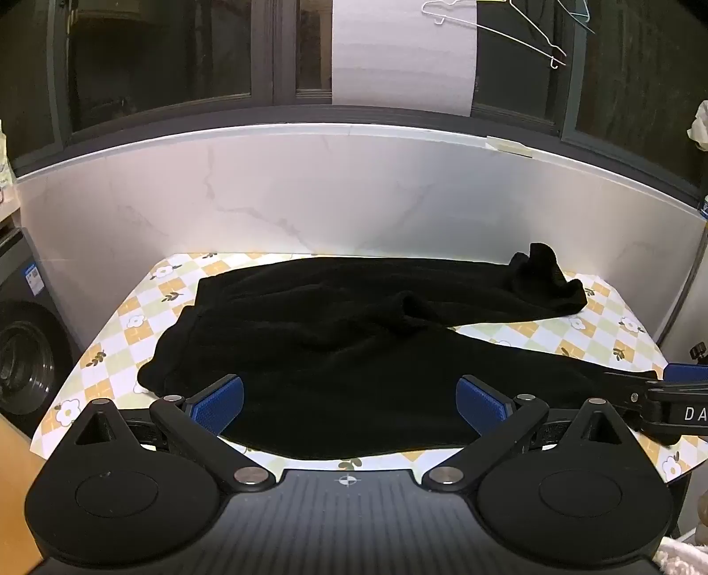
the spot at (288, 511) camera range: 4.9 cm
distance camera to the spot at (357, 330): 50.8 cm
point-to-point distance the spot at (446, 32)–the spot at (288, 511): 81.3 cm
